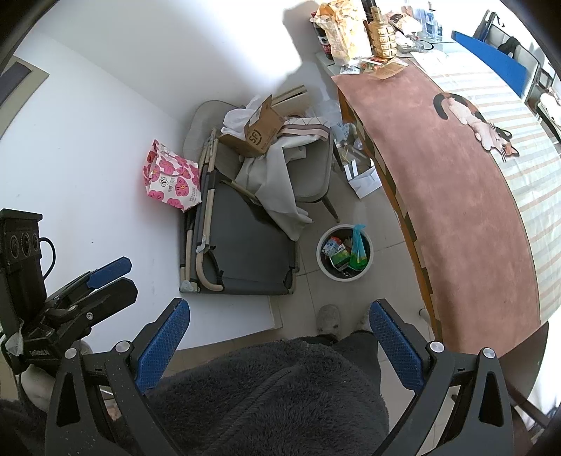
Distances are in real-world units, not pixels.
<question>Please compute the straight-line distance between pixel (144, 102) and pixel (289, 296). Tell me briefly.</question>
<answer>Straight-line distance, pixel (144, 102) to pixel (289, 296): 1284 mm.</answer>
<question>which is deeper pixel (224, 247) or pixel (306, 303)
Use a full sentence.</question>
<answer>In this photo, of pixel (224, 247) and pixel (306, 303), the more distant one is pixel (306, 303).</answer>
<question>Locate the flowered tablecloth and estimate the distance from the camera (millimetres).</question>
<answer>I don't see any flowered tablecloth in this image.</answer>
